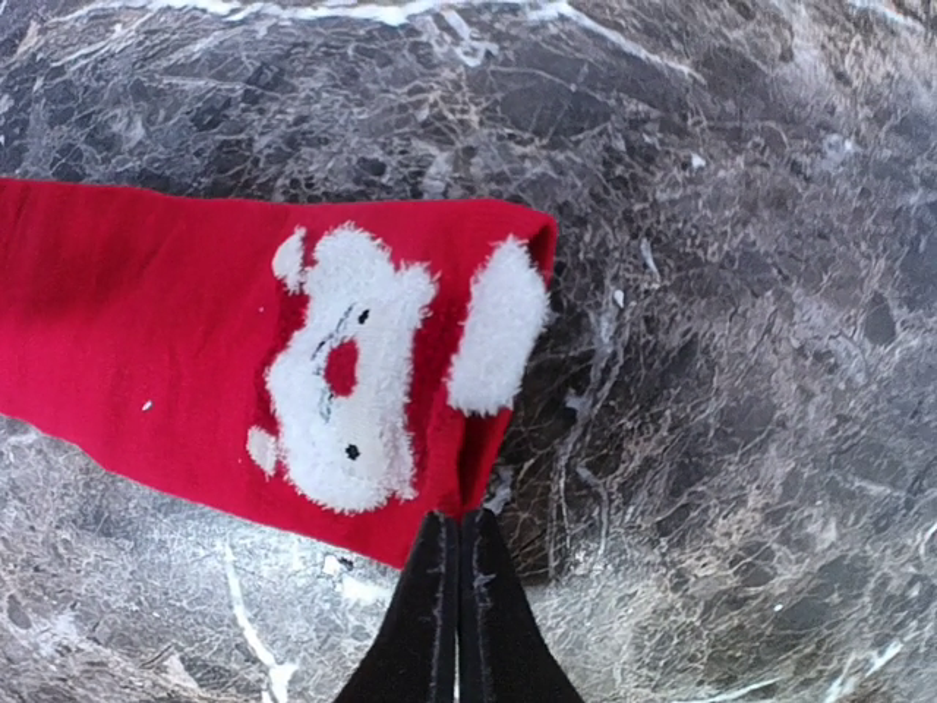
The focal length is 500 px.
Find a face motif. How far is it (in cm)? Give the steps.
Pixel: (340, 377)
Edges: (326, 507), (358, 229)
Size in the image = sqrt((358 - 326)^2 + (507 - 229)^2) = 280 px
True size: about 6.4 cm
Distance from the camera = focal length * true size / size in the image = 500 * 6.4 / 280 = 11.4 cm
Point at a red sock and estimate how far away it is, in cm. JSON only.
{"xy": [303, 369], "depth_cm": 10.8}
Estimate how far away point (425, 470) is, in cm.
10.2
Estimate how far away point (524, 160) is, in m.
0.12
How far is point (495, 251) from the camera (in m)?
0.10
